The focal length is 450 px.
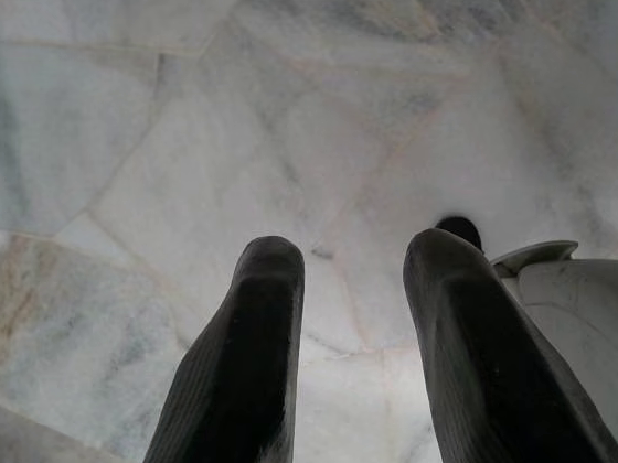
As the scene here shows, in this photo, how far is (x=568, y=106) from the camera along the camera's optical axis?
58.5 cm

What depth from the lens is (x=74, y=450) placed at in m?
0.772

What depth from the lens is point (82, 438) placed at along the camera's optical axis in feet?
2.513

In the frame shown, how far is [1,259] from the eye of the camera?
77.1cm

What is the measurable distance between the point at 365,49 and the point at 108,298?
55.8cm

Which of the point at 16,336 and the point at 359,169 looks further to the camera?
the point at 16,336

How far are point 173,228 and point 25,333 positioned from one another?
1.057 feet

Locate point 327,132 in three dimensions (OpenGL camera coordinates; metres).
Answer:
(0.027, 0.145, -0.655)

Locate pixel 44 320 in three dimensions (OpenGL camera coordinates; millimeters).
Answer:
(-442, -149, -762)

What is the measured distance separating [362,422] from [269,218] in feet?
1.130

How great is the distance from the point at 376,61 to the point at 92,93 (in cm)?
45.4

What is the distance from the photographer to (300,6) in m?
0.646

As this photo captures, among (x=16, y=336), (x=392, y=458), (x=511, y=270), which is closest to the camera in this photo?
(x=511, y=270)

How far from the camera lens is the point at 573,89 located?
582 mm

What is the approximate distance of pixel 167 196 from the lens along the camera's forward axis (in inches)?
28.15

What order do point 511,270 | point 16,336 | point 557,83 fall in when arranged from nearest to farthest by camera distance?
point 511,270, point 557,83, point 16,336

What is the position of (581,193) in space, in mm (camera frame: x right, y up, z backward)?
(370, 52, -592)

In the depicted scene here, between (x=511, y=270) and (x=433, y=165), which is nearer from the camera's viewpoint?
(x=511, y=270)

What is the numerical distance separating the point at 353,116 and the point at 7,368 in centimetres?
72.2

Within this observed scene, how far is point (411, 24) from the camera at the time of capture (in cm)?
61.6

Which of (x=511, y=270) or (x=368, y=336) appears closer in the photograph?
(x=511, y=270)

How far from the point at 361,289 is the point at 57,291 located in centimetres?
50.2

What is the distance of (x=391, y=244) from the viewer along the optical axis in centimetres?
65.0
